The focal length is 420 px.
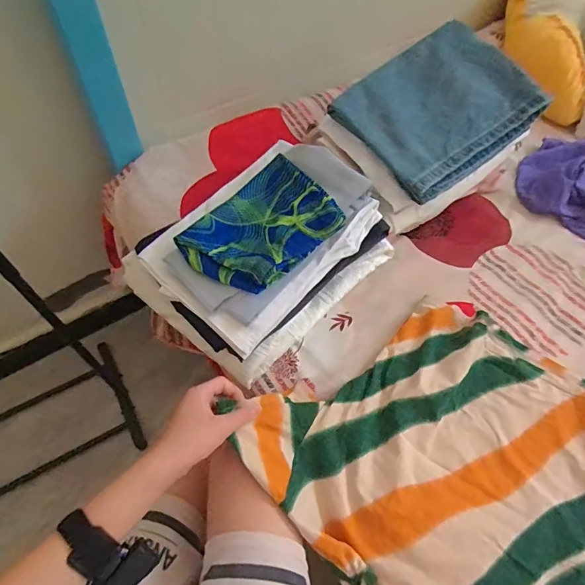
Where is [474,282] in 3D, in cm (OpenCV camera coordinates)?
(32.9, -1.7, 76.4)

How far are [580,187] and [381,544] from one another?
0.781m

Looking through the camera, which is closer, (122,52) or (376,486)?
(376,486)

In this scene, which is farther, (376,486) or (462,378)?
(462,378)

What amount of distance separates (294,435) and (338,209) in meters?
0.332

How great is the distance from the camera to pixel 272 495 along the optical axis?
50.9cm

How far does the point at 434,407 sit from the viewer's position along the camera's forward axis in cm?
62.3

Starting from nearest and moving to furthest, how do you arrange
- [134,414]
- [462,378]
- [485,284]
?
[462,378], [485,284], [134,414]

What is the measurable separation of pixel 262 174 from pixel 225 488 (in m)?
0.464

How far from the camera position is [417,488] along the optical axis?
0.557 m

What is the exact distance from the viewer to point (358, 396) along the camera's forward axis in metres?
0.615

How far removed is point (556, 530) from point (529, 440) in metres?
0.116

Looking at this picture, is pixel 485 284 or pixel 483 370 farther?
pixel 485 284

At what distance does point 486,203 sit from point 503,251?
4.90 inches

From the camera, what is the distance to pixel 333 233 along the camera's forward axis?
0.646 metres

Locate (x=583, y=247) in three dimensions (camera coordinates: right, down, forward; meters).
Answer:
(0.566, -0.087, 0.820)

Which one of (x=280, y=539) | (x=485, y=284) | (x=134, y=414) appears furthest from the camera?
(x=134, y=414)

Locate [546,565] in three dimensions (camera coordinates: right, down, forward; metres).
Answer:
(0.318, 0.341, 0.527)

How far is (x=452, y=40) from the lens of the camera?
0.761 meters

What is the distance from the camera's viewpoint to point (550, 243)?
2.695 ft

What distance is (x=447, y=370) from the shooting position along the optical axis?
2.100ft

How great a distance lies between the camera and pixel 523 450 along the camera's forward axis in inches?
23.97

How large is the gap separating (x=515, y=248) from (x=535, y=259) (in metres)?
0.040
